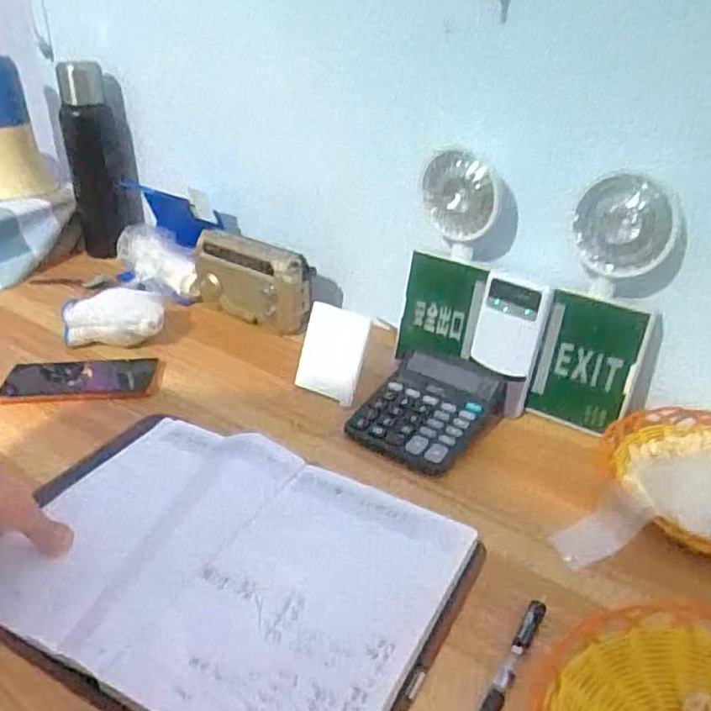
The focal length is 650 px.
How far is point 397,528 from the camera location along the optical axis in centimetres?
54.1

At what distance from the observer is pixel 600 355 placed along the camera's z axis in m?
0.653

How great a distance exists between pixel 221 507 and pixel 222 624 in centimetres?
12.1

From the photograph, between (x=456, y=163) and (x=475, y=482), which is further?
(x=456, y=163)

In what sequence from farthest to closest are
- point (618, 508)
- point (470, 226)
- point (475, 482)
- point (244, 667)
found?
point (470, 226) → point (475, 482) → point (618, 508) → point (244, 667)

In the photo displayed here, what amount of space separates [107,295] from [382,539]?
0.508m

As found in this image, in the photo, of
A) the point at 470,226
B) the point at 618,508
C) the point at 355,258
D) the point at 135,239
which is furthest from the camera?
the point at 135,239

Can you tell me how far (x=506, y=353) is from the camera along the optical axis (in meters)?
0.691

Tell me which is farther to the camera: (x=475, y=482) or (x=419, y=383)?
(x=419, y=383)

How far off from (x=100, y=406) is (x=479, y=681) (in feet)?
1.560

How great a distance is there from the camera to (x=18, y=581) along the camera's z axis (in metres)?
0.498

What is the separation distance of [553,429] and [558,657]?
0.286 m

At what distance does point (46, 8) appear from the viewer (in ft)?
4.044

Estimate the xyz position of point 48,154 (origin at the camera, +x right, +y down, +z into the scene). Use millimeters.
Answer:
(-614, -402, 1309)

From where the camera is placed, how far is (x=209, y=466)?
60.7 cm

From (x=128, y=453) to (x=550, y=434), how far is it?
0.421 m

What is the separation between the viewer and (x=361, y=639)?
0.446 metres

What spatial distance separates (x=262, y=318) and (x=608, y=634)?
0.563m

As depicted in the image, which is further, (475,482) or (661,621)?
(475,482)

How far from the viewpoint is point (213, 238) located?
2.877ft

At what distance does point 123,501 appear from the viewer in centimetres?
57.5

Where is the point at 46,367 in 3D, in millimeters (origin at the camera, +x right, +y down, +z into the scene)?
(-360, 14, 764)

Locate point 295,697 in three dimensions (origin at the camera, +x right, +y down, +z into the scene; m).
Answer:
(-0.037, 0.214, 0.408)
